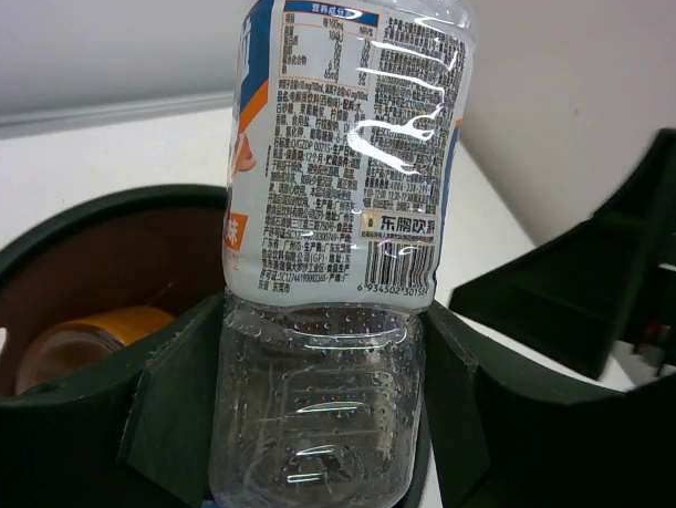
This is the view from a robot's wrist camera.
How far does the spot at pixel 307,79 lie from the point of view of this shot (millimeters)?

107mm

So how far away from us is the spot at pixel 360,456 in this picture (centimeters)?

12.2cm

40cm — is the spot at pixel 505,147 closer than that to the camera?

no

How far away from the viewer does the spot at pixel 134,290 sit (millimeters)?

249mm

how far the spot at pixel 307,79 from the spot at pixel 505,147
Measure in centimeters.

66.9cm

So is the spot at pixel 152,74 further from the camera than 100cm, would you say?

no

